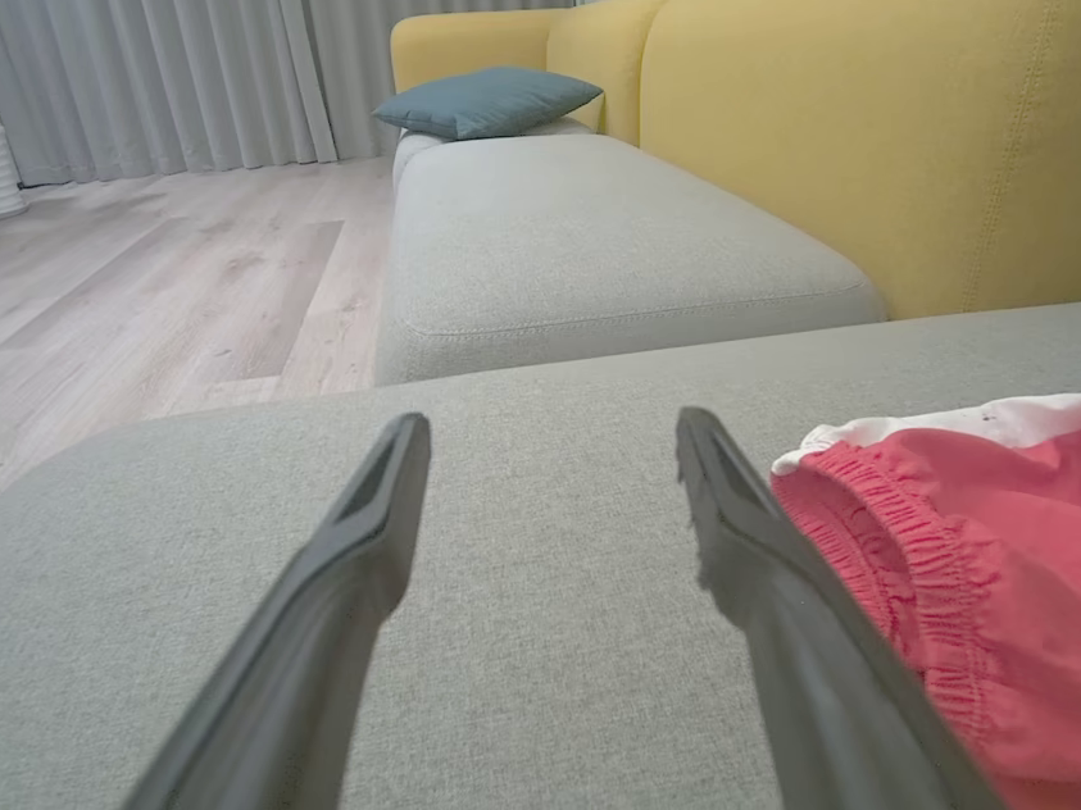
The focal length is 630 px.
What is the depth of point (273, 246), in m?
2.07
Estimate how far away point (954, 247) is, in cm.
64.7
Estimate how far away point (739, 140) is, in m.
1.05
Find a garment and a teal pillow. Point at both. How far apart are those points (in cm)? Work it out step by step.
Garment: pixel (1043, 583), depth ≈ 18.6 cm
Teal pillow: pixel (502, 100), depth ≈ 161.3 cm
Gap across the image ≈ 82.5 cm
Depth gap = 161.3 − 18.6 = 142.7 cm
Distance = √(gap across the image² + depth gap²) = √(82.5² + 142.7²) = 164.8 cm
